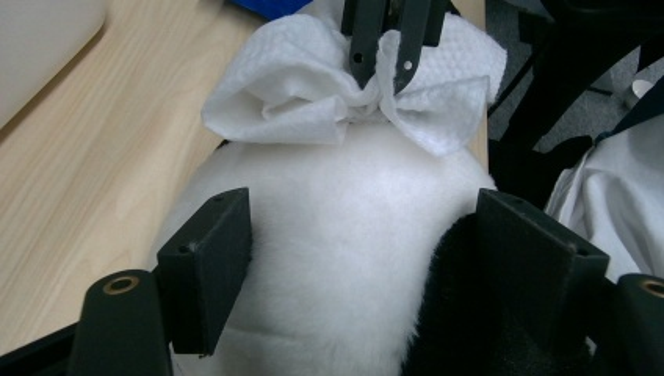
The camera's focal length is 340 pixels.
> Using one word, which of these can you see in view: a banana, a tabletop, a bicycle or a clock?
Tabletop
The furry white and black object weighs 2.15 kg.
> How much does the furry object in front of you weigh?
The furry object weighs 2.15 kg.
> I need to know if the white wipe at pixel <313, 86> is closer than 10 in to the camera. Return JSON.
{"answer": true}
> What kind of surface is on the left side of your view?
It is a light wood-grain tabletop.
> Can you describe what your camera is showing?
Black gripper parts surround a white and black furry object, with a bunched white cloth or wipe held in black jaws above it, beside a light wood-grain table.
